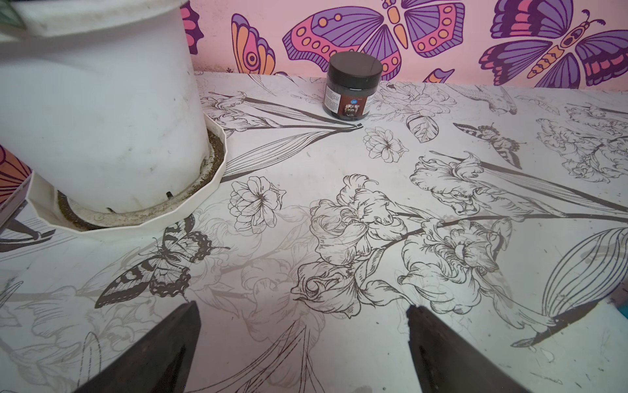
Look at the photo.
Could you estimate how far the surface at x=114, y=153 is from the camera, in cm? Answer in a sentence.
From where the picture was taken, the surface at x=114, y=153 is about 14.8 cm away.
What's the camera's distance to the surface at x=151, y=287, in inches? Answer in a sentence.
The camera is separated from the surface at x=151, y=287 by 6.2 in.
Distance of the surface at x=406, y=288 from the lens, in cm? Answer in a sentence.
The surface at x=406, y=288 sits 17.2 cm from the camera.
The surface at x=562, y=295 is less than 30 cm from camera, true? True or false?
True
